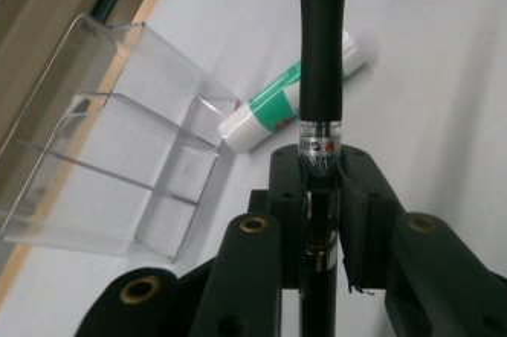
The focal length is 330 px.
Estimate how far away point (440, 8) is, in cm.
18.6
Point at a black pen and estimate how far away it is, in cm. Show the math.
Pixel: (316, 2)
Edge pixels: (299, 152), (339, 153)
Size in pixels = sqrt((339 - 299)^2 + (153 - 152)^2) = 40 px
Real size: about 1.0 cm
Depth = focal length * real size / size in pixels = 330 * 1.0 / 40 = 8.2 cm
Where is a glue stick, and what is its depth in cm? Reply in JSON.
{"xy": [261, 116], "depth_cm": 20.0}
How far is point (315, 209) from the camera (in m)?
0.088
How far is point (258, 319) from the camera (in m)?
0.048
